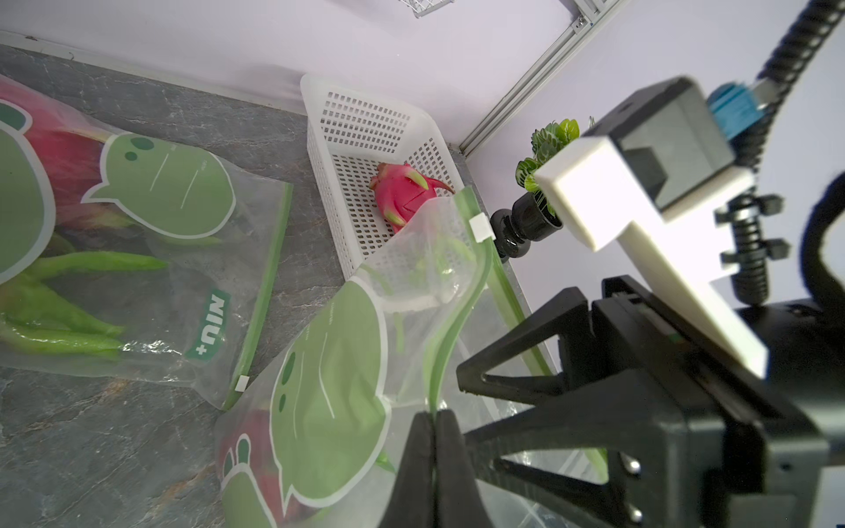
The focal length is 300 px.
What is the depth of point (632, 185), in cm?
8.7
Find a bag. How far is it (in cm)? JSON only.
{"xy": [142, 233], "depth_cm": 25.6}
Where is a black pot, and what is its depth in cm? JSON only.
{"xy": [526, 224], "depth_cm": 56.2}
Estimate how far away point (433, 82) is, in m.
0.64
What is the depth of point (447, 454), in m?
0.07
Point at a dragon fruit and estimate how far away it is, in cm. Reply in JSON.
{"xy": [403, 189], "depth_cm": 46.9}
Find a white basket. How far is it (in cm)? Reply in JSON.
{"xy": [365, 129], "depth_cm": 53.7}
